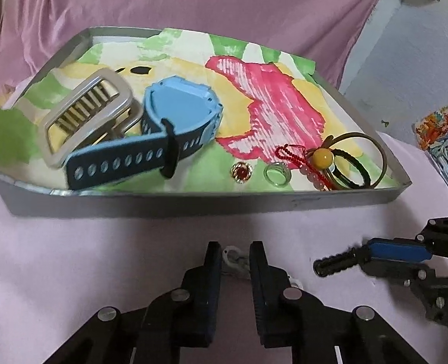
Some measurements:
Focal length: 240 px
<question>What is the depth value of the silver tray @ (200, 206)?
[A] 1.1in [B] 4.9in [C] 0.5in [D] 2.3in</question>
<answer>[B] 4.9in</answer>
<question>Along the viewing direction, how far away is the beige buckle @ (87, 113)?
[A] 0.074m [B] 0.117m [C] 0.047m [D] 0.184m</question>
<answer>[B] 0.117m</answer>
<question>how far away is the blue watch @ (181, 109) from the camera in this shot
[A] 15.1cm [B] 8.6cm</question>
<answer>[A] 15.1cm</answer>
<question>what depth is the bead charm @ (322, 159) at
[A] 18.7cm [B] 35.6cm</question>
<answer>[A] 18.7cm</answer>
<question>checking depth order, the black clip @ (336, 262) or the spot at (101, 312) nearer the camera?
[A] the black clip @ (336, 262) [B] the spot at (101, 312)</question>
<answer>[B] the spot at (101, 312)</answer>
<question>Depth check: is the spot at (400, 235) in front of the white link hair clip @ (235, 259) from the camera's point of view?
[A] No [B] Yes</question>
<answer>[A] No</answer>
